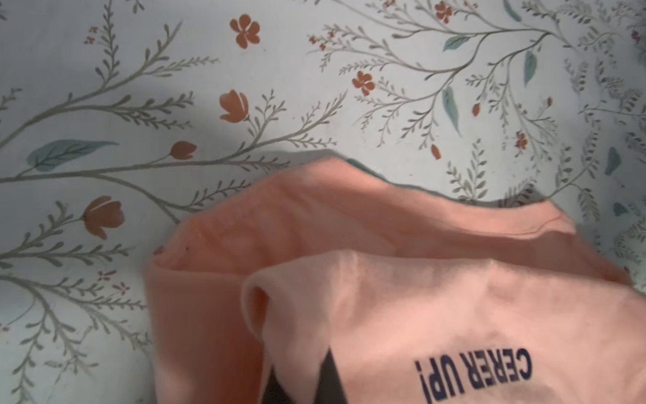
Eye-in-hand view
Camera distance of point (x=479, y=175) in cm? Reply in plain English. 23.4 centimetres from the camera.
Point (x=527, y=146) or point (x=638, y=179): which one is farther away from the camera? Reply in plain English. Point (x=638, y=179).
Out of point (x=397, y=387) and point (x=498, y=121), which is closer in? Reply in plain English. Point (x=397, y=387) is closest.
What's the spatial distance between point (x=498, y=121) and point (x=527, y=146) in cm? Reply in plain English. The distance is about 3.3 centimetres.
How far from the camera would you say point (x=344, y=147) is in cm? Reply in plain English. 18.9 centimetres from the camera.
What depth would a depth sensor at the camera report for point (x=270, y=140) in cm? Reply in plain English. Around 16.9 centimetres.
